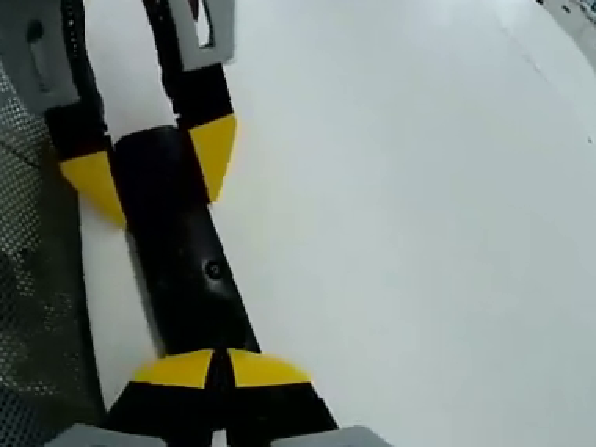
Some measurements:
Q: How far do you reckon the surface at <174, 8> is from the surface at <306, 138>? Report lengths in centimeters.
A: 11.4 centimeters.
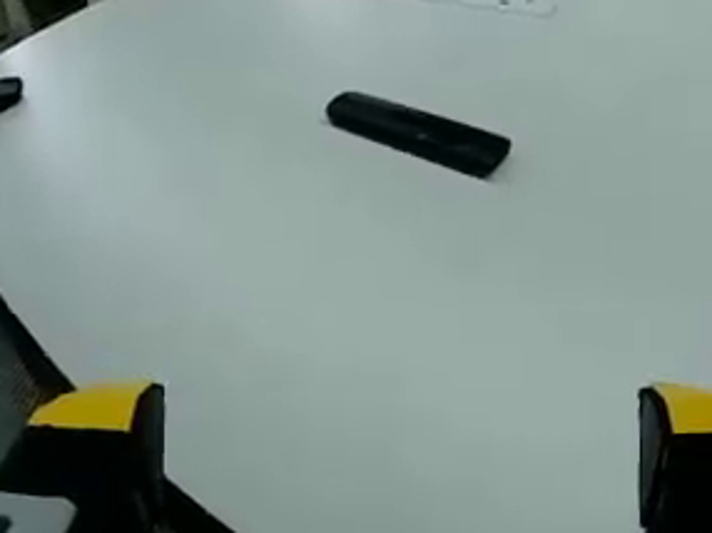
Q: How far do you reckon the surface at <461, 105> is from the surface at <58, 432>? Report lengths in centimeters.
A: 39.4 centimeters.
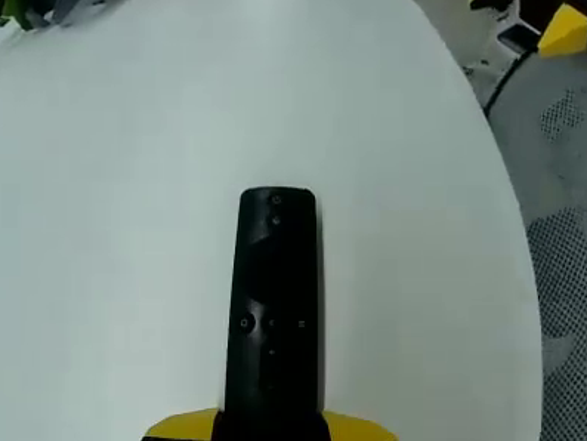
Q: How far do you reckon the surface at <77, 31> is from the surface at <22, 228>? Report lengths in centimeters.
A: 30.6 centimeters.
